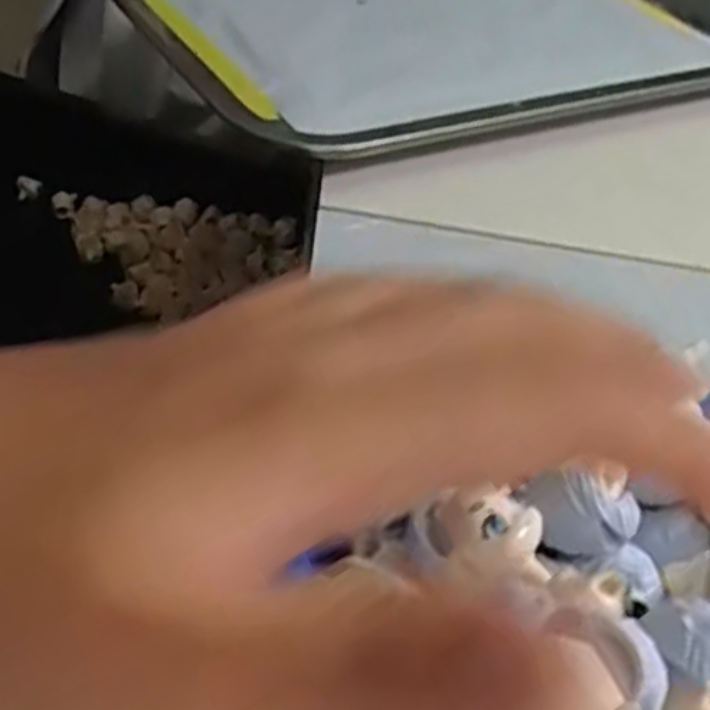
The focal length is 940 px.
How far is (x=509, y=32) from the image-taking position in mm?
515

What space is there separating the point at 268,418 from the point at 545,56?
17.06 inches

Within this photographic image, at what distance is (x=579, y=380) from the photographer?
0.469ft

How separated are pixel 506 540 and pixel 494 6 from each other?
414mm

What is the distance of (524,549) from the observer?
199 mm

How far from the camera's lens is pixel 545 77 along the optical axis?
1.659ft

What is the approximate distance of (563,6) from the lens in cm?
55.0

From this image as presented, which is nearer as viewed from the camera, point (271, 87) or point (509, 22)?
point (271, 87)

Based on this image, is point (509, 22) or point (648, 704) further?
point (509, 22)

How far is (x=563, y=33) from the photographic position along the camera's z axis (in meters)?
0.532

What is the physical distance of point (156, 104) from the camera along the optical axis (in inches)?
30.10

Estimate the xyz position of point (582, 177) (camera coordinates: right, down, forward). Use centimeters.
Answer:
(10.0, -8.0, 43.8)

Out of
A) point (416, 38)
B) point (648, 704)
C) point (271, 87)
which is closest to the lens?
point (648, 704)

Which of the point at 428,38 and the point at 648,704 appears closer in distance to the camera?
the point at 648,704

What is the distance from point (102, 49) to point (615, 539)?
67.5 centimetres

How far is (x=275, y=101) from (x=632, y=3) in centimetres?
26.5

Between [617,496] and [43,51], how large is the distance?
71.9cm

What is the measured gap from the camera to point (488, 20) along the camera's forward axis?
520 mm

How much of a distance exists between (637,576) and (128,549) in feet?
0.462

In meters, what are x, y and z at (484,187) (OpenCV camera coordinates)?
(0.054, -0.072, 0.412)

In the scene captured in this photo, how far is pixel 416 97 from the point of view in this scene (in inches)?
17.51

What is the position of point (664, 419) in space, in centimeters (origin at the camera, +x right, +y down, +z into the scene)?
(4.6, 1.0, 14.9)

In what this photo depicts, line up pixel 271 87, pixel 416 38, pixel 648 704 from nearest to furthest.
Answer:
pixel 648 704 < pixel 271 87 < pixel 416 38
